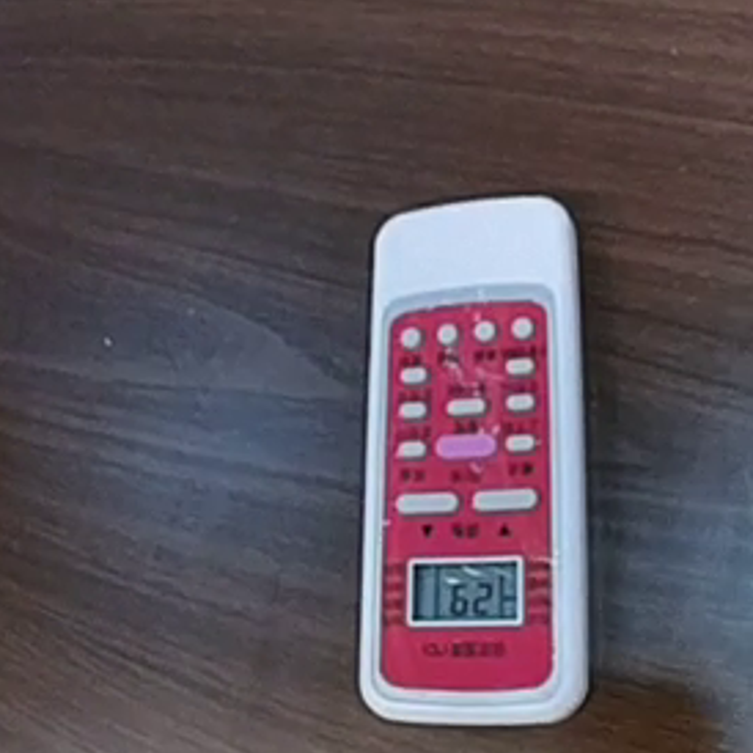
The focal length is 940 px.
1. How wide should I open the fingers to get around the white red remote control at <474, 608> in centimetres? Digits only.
5.3
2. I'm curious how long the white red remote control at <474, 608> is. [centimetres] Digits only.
13.2
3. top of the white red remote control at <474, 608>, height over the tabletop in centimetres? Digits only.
1.9
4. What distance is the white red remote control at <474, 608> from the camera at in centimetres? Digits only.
21.0
